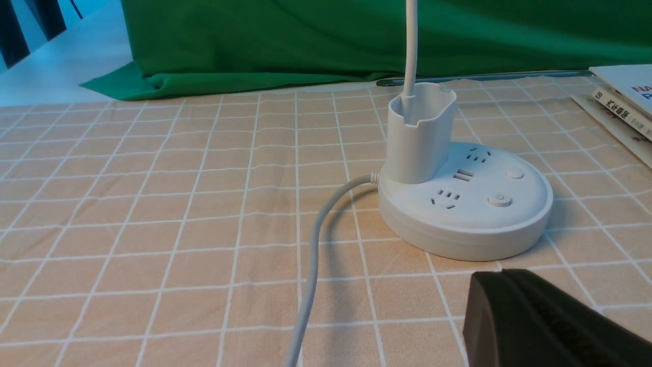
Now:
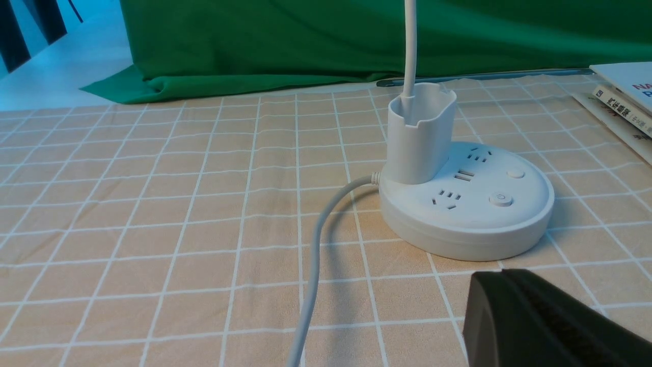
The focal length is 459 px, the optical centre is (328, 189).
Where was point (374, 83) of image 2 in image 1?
[374, 83]
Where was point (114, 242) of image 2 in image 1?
[112, 238]
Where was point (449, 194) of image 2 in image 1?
[448, 194]
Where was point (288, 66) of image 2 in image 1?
[288, 65]
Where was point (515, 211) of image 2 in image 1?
[514, 212]
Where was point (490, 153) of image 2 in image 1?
[489, 153]
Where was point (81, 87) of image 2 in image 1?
[80, 84]
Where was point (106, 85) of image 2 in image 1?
[105, 82]
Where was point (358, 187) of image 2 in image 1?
[357, 186]
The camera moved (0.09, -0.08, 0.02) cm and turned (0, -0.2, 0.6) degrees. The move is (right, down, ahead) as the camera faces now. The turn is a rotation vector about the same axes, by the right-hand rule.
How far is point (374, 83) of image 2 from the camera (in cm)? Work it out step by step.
In image 1: (374, 83)
Lens distortion: small
With the camera's turn undone = (374, 83) rotated by (0, 0.2, -0.6) degrees = (375, 82)
Disparity in x = 375 - 374 = 1 px, too small to triangulate
Estimated depth ~ 60.4 cm
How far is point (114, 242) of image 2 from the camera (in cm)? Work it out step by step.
In image 1: (112, 238)
Lens distortion: small
With the camera's turn undone = (112, 238) rotated by (0, 0.2, -0.6) degrees = (114, 240)
Disparity in y = 240 - 242 = -2 px, too small to triangulate
Estimated depth ~ 36.7 cm
